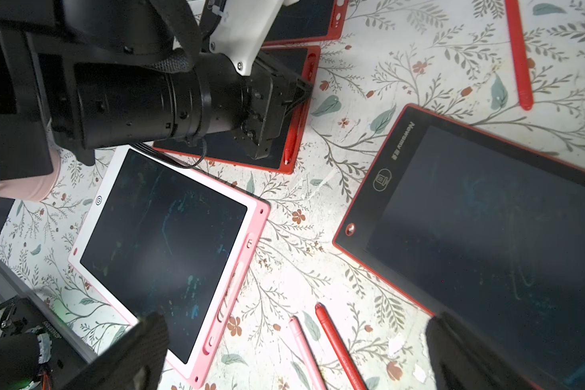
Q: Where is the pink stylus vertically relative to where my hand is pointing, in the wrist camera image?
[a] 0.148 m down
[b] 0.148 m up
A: [a]
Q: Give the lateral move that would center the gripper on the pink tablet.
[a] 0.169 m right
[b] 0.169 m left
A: [b]
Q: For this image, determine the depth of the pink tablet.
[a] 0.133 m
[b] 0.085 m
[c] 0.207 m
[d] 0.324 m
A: [d]
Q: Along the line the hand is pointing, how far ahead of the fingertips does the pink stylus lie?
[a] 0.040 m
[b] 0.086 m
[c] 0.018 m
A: [b]
